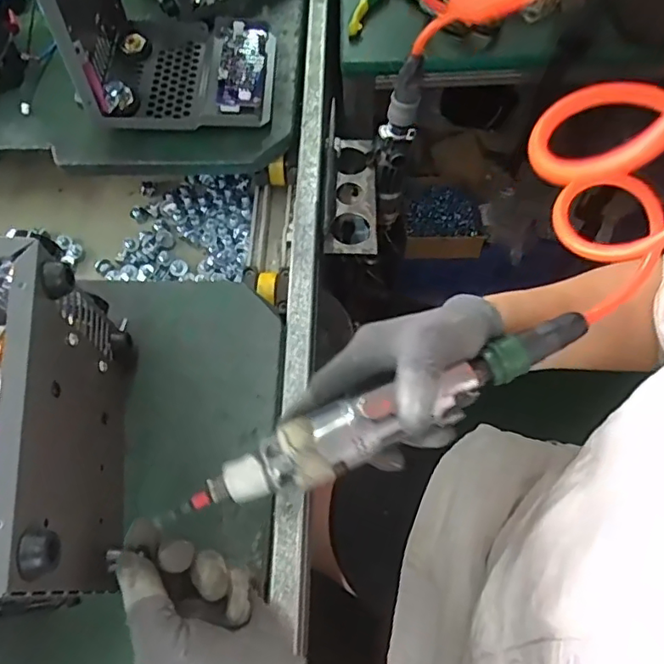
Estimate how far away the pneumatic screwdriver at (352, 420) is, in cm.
34.9
